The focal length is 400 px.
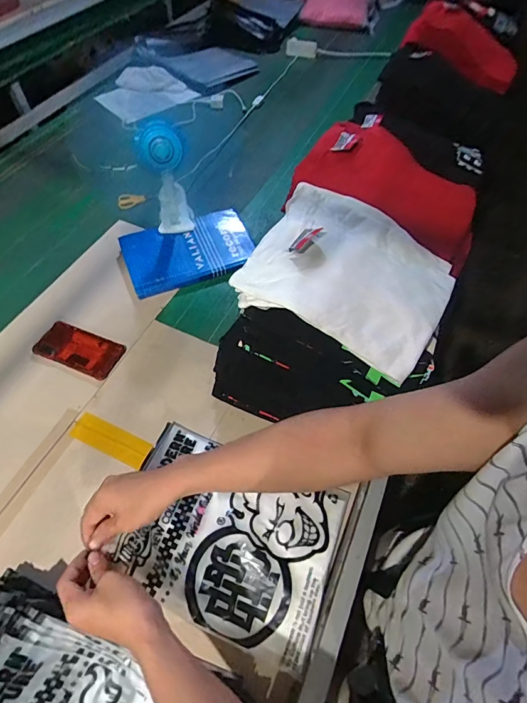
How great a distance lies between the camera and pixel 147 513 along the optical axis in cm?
47.4

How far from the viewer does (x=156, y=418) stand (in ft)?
2.306

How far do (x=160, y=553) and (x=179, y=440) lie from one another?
0.579ft

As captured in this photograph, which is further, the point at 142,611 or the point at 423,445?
the point at 142,611

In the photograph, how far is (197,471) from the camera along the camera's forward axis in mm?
479

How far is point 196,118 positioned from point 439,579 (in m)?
1.365

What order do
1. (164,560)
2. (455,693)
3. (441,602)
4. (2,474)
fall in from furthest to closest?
1. (2,474)
2. (164,560)
3. (441,602)
4. (455,693)

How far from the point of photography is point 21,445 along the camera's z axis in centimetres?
69.9

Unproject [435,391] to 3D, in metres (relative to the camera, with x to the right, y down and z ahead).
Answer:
(0.165, 0.038, 0.382)

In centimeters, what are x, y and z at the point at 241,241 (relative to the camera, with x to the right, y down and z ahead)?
(-5.1, -25.3, 91.2)

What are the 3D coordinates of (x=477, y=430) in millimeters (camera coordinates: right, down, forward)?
(179, 66, 331)

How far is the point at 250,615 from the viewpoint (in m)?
0.529

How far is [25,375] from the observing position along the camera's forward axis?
747 millimetres

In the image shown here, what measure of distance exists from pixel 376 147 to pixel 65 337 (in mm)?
658

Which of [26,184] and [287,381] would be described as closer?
[287,381]

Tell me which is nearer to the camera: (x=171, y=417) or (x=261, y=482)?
(x=261, y=482)

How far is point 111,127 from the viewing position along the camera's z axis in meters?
1.288

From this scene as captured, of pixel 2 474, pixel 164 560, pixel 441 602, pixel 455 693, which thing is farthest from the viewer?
pixel 2 474

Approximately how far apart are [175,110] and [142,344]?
0.882 metres

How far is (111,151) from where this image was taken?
126.8 cm

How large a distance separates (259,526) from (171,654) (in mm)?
210

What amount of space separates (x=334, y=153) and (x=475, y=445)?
0.491 m

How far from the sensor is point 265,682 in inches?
20.04
